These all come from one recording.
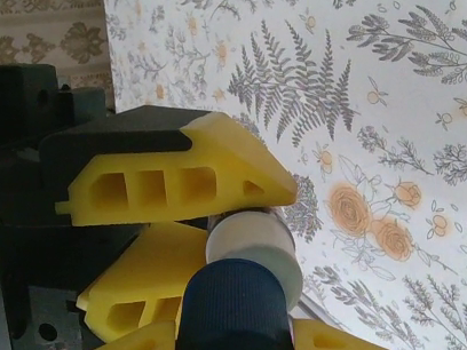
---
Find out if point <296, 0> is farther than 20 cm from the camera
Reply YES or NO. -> YES
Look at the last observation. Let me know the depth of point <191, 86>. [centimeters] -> 49.2
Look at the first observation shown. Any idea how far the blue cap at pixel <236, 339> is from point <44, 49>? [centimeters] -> 73.0
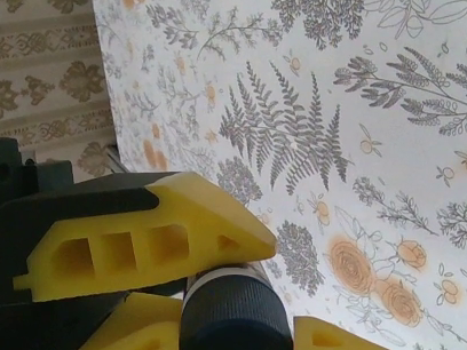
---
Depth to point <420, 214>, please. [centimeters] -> 23.9
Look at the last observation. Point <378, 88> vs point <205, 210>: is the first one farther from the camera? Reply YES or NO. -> YES
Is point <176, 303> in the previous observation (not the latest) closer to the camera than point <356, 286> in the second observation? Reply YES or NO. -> YES
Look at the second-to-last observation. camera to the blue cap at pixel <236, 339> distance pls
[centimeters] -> 8.2
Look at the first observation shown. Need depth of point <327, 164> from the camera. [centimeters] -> 34.3
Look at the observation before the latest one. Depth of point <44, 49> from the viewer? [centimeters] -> 70.5
